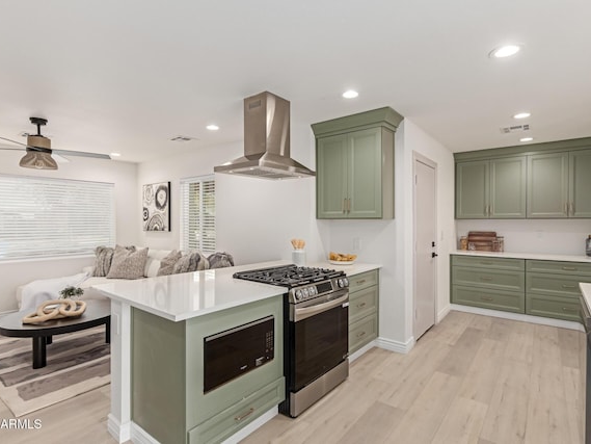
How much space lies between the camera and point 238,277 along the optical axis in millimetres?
2800

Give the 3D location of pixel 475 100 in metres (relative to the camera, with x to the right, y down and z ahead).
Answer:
(1.60, -1.08, 3.00)

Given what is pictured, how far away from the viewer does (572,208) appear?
4.48 meters

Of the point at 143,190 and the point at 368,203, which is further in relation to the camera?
the point at 143,190

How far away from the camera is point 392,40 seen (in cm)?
200

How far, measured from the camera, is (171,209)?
5.81m

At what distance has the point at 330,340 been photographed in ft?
9.00

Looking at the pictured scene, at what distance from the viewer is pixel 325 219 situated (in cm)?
405

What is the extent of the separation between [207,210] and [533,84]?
4295mm

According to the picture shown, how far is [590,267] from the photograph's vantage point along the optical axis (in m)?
4.10

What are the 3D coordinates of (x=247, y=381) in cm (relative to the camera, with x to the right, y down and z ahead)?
(-30, 101, 215)

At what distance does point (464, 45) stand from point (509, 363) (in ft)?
9.64

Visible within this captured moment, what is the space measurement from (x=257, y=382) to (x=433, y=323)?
300cm

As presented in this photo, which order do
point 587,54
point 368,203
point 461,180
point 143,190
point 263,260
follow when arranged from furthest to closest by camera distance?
point 143,190
point 461,180
point 263,260
point 368,203
point 587,54

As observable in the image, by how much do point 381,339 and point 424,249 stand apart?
1.18 m

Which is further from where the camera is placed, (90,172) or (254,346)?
(90,172)

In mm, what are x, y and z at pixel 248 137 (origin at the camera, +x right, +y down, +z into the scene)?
(-402, -726, 2932)

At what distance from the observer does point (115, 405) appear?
2.23 m

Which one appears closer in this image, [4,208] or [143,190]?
[4,208]

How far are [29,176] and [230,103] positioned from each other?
3921mm

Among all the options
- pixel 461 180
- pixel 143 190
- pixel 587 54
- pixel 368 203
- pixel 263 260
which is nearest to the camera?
pixel 587 54

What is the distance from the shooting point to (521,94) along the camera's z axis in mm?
2840

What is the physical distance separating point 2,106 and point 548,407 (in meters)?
5.31
